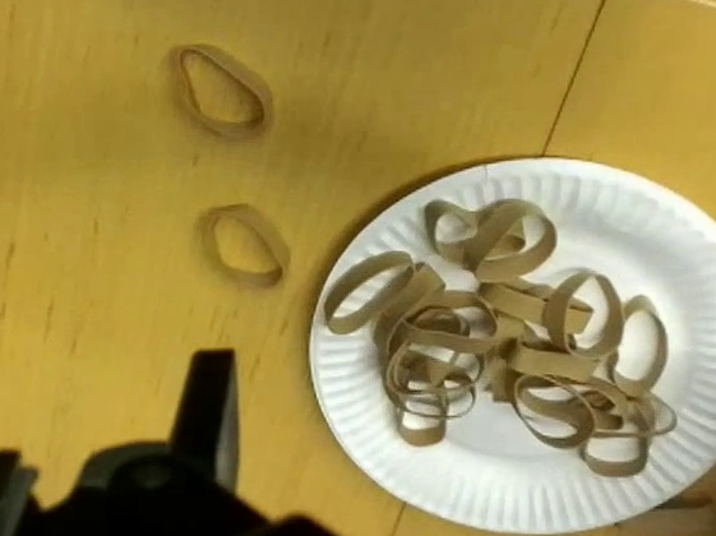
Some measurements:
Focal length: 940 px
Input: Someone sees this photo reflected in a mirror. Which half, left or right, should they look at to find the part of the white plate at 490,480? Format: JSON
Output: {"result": "left"}
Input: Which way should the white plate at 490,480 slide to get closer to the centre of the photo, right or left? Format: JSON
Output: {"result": "left"}
